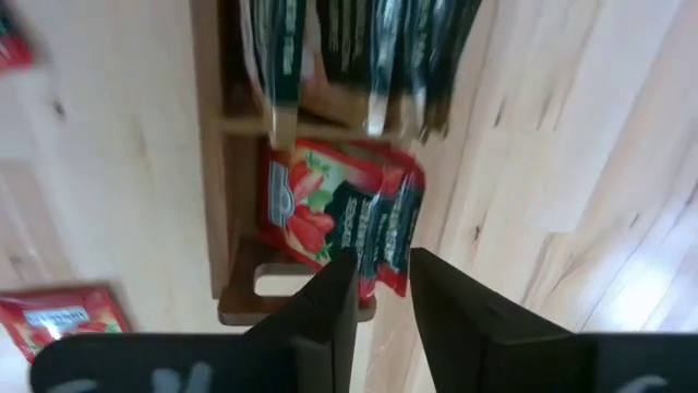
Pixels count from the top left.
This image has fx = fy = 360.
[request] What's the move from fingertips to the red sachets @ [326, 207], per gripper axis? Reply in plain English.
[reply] The move that takes the tool tip to the red sachets @ [326, 207], in its own frame, is 21 mm to the left, 0 mm up and 42 mm forward.
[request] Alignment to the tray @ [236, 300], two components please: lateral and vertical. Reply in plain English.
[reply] To face the tray @ [236, 300] head-on, the hand should translate 60 mm to the left and 39 mm down.
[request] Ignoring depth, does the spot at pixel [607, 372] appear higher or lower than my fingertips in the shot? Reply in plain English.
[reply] The spot at pixel [607, 372] is lower in the shot.
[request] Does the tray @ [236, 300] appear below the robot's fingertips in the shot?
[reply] Yes.
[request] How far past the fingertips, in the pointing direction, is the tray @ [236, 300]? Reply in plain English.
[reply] Looking down the gripper's axis, the fingertips are behind the tray @ [236, 300] by 31 mm.
